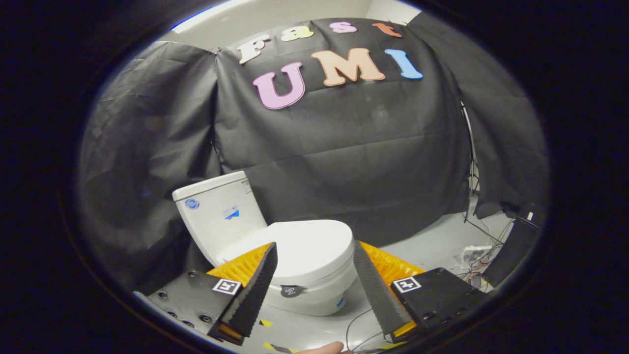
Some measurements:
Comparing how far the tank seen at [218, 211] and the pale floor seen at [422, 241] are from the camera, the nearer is the tank.
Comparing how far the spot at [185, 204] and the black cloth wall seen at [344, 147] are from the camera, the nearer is the spot at [185, 204].
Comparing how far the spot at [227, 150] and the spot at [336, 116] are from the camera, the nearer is the spot at [336, 116].
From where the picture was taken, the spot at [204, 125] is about 72.0 cm away.
